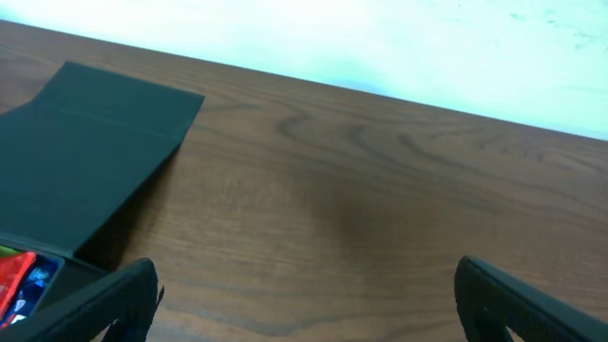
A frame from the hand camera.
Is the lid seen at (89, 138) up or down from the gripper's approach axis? Down.
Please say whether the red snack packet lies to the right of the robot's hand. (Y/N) N.
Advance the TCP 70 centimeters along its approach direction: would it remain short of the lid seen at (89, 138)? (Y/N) N.
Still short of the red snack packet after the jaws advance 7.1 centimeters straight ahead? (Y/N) Y.
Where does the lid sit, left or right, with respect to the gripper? left
